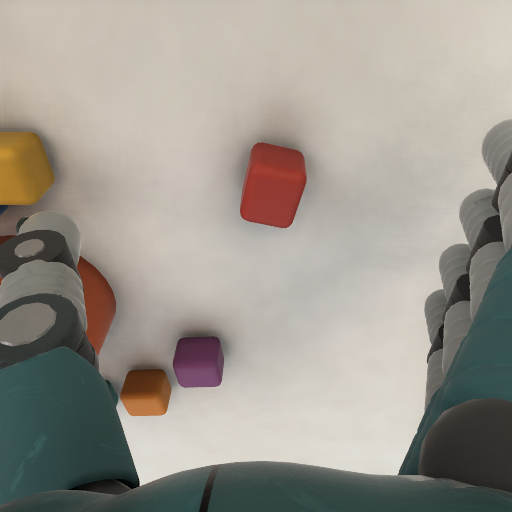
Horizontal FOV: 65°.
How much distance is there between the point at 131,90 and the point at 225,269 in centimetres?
9.3

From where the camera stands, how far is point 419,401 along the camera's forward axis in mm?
274

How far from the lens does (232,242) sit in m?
0.194

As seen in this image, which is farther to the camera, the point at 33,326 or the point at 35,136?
the point at 35,136

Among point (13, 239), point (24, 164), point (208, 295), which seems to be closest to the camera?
point (13, 239)

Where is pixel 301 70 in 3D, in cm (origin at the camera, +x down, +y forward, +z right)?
(-6.7, 14.4, 1.6)

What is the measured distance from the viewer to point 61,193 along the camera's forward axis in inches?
7.06

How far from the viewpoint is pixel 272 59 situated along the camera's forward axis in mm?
142

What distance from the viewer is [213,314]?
0.226 m

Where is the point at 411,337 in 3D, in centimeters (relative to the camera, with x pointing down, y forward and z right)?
(4.7, 23.3, 9.1)

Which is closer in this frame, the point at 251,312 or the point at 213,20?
the point at 213,20

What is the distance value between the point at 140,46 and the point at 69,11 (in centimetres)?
2.5

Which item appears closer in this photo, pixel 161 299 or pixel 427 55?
pixel 427 55

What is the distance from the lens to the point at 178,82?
14.8 cm

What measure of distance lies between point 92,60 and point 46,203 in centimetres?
7.1

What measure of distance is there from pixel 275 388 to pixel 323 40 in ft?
0.691

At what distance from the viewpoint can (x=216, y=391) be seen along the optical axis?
0.899 feet

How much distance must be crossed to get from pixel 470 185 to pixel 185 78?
0.125 m

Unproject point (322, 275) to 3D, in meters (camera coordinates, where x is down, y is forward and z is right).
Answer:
(0.010, 0.205, 0.034)

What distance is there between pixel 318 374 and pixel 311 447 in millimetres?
98

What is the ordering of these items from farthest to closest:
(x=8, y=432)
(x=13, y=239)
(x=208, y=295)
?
(x=208, y=295) > (x=13, y=239) > (x=8, y=432)

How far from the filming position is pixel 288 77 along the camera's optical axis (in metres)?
0.146

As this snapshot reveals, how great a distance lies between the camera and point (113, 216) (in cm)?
18.6
